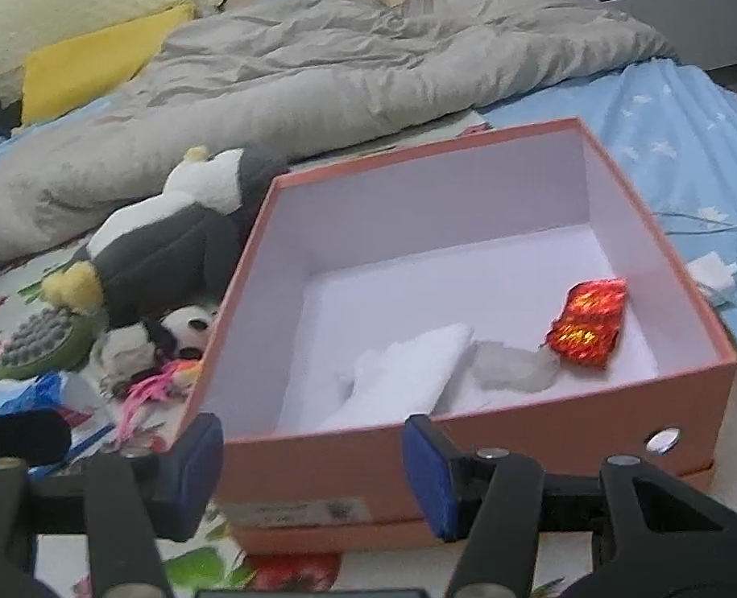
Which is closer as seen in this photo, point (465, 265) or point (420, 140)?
point (465, 265)

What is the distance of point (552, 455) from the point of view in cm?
29.6

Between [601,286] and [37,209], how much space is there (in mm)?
816

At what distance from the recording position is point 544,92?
2.805 ft

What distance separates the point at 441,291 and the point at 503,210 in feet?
0.350

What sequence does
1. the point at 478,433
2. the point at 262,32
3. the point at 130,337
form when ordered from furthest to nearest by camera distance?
the point at 262,32 → the point at 130,337 → the point at 478,433

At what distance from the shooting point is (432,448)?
0.397 ft

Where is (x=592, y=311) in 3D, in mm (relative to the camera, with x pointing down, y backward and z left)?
(10, -470, -185)

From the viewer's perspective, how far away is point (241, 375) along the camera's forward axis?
41.6cm

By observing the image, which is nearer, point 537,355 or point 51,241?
point 537,355

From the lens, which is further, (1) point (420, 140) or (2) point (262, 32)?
(2) point (262, 32)

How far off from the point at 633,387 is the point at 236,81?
99.0 cm

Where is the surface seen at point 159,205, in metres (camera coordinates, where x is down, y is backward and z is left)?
(-0.102, -0.618, 0.227)

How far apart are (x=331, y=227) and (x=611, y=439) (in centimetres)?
38.0

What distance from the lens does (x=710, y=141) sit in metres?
0.650

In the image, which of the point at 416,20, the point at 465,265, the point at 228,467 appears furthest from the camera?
the point at 416,20

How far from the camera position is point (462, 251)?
0.596m

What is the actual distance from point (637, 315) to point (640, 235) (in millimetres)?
78

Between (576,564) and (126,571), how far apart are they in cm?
32.2

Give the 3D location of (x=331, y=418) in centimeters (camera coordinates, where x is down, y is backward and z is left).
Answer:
(8.7, -43.0, 2.6)

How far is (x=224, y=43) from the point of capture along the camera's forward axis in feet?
3.755

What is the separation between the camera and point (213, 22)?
3.963ft

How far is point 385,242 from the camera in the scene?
1.994 feet
